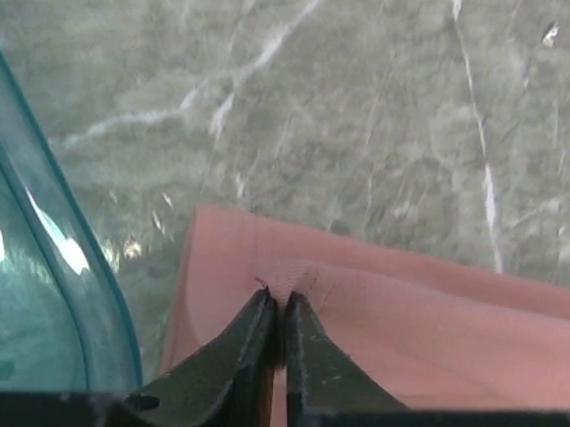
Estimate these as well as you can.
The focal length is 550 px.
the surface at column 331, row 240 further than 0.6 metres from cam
no
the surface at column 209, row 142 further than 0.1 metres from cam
yes
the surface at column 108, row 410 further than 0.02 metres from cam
yes
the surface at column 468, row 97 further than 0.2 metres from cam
yes
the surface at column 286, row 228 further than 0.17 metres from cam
yes
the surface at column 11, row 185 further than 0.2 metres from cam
no
